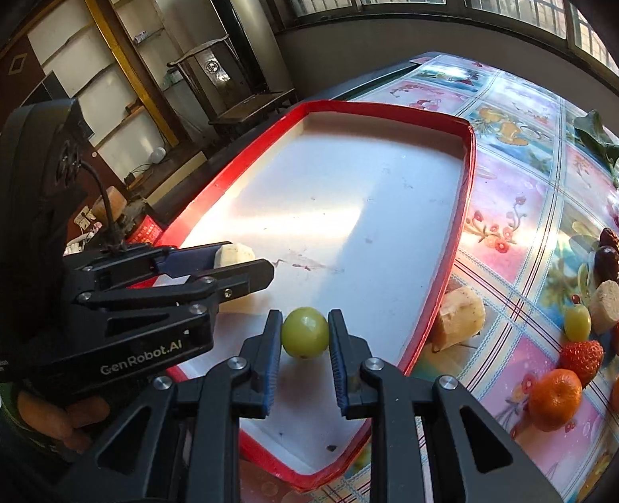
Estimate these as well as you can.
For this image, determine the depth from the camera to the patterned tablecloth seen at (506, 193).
15.0 cm

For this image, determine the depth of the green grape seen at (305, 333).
10.7 cm

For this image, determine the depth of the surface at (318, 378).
11.7 cm

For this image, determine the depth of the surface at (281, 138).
25.6 cm

